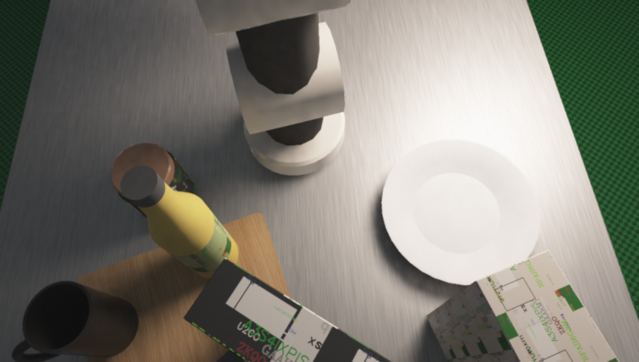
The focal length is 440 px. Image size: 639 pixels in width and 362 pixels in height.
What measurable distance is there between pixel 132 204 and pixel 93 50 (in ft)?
1.117

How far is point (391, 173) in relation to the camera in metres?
0.572

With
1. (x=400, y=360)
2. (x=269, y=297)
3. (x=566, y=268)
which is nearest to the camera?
(x=269, y=297)

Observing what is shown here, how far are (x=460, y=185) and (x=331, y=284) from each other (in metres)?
0.214

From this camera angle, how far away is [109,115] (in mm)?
655

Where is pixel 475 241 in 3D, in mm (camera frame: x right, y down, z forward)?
(194, 76, 549)

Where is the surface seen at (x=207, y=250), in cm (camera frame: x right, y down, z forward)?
(-11.6, 7.2, 45.8)

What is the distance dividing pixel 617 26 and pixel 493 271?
134.5 centimetres

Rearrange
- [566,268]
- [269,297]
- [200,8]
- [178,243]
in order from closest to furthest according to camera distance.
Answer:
[200,8], [269,297], [178,243], [566,268]

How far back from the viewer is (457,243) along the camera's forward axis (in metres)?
0.549

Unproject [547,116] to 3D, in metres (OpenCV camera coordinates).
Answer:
(0.321, -0.091, 0.621)

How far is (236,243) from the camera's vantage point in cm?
56.6

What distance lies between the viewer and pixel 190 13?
2.394ft

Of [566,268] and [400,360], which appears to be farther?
[566,268]

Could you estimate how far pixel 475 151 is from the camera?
58.4 cm

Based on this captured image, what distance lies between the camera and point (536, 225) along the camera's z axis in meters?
0.535

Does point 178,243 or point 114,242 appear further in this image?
point 114,242

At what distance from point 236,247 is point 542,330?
359mm

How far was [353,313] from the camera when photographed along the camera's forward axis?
525 millimetres

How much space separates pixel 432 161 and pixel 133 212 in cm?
40.6

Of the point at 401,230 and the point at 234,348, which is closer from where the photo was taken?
the point at 234,348

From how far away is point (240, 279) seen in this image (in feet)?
1.121

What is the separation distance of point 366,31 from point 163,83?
12.82 inches
